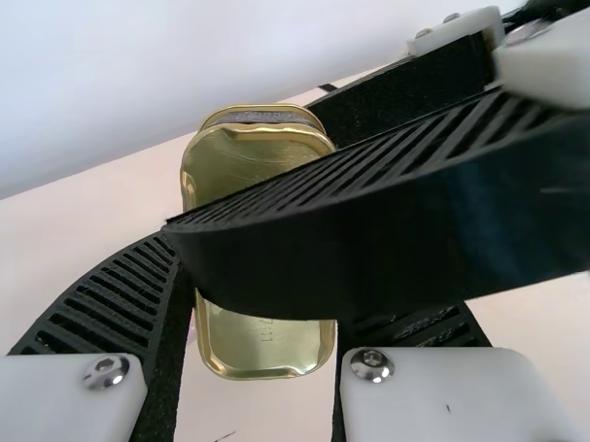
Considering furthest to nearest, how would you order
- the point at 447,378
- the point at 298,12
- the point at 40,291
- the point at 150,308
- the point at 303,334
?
the point at 298,12
the point at 40,291
the point at 303,334
the point at 150,308
the point at 447,378

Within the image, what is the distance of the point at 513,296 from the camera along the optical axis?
353mm

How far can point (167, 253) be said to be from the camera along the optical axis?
4.37 inches

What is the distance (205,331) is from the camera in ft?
0.404

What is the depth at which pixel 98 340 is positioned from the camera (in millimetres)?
80

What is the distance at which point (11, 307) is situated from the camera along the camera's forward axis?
30.1 centimetres

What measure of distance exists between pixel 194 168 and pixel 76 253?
29.4 centimetres

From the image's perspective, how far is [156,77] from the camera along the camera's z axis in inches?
18.13

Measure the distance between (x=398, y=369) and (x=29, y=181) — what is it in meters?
0.487

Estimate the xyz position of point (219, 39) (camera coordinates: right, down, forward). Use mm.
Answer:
(-99, -236, 488)

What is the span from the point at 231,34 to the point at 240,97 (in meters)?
0.091

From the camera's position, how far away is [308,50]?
59.9 centimetres

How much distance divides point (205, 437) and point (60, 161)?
357 mm

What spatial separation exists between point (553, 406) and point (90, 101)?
1.590ft

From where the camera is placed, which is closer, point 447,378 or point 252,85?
point 447,378

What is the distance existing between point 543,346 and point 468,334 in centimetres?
30.7

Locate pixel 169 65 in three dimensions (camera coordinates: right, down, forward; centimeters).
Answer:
(-15.5, -19.2, 46.3)

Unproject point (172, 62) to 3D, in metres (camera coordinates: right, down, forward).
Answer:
(-0.152, -0.196, 0.465)

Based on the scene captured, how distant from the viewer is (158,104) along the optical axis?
48.2 centimetres

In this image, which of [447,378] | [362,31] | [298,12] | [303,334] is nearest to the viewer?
[447,378]

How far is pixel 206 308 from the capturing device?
4.78 inches

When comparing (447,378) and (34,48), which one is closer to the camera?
(447,378)
